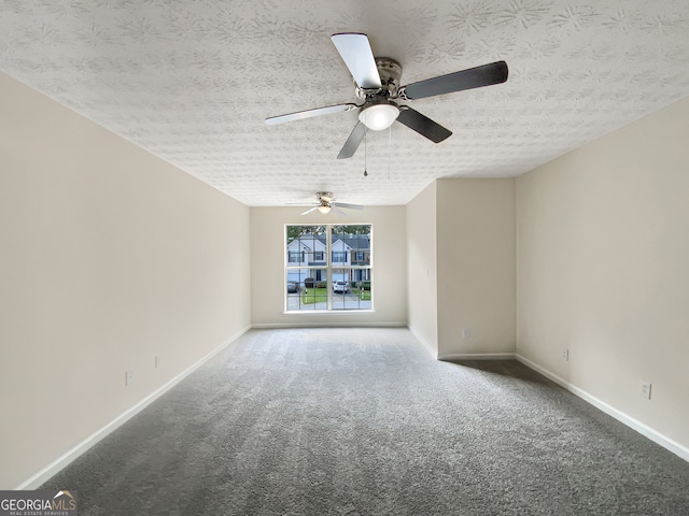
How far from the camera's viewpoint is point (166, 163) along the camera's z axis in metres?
3.15

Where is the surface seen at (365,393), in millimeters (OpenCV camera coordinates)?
(211, 1371, 3000)

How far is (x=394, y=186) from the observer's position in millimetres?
4398

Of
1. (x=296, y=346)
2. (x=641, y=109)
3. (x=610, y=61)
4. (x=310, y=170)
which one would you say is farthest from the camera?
(x=296, y=346)

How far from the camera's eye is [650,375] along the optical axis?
221 cm

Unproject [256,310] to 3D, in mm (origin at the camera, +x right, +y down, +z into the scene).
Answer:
(-1750, 1041, 5945)

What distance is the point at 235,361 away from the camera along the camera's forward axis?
13.0 feet

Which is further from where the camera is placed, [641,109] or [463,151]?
[463,151]

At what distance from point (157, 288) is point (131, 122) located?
153 cm

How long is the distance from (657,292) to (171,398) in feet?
13.8

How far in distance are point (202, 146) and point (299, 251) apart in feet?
11.9

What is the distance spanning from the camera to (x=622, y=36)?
1391mm

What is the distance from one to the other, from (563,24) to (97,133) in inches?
118

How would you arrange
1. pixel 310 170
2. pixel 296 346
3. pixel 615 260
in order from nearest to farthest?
pixel 615 260 < pixel 310 170 < pixel 296 346

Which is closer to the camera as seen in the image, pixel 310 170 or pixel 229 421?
pixel 229 421

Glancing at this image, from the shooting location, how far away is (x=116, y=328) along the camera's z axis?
2.42m

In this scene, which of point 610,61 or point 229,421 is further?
point 229,421

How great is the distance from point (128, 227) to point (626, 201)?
414 cm

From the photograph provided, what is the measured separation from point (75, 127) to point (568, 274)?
14.5 feet

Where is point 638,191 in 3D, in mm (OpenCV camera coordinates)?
(2280, -513, 2309)

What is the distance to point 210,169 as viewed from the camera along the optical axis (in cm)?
344

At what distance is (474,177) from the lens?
3.94m

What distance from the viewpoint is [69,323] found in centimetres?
201
